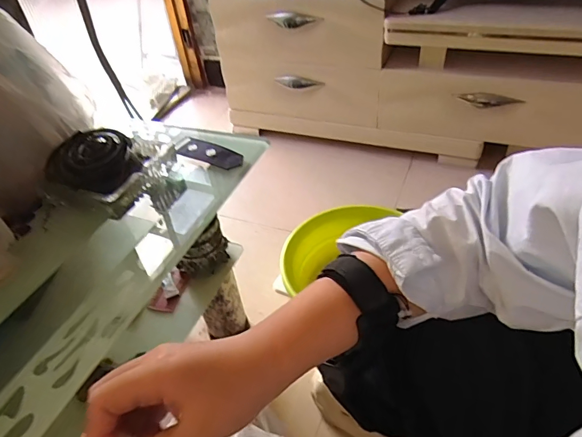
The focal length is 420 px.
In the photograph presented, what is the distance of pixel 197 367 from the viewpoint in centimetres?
25.0

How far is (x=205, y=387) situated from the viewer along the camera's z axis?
246 mm

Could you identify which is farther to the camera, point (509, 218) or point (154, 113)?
point (154, 113)

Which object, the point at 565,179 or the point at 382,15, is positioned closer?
the point at 565,179

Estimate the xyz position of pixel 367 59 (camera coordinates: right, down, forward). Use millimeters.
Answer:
(210, -436, 1138)

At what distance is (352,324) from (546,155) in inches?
7.06

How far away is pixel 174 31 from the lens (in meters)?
1.654

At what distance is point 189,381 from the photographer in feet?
0.801

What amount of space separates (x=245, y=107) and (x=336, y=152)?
0.352 meters

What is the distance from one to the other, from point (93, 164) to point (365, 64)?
0.836m

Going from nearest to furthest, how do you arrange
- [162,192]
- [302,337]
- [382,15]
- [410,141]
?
[302,337] → [162,192] → [382,15] → [410,141]

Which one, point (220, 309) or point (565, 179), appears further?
point (220, 309)

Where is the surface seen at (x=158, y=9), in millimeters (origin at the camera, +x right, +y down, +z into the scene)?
(-622, -978, 1942)

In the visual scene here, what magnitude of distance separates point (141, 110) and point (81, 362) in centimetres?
149.5

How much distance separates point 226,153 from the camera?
0.652 m

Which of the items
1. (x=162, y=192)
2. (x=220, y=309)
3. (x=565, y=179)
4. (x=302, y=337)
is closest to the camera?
(x=565, y=179)

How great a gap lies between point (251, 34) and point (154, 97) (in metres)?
0.603

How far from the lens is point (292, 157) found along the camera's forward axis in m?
1.248

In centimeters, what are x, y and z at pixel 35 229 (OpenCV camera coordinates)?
(-35.1, 1.6, 57.0)

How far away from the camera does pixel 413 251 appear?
29.5 cm

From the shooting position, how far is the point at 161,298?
0.693 metres

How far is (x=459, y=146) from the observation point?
1178mm

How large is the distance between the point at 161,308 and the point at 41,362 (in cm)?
27.6
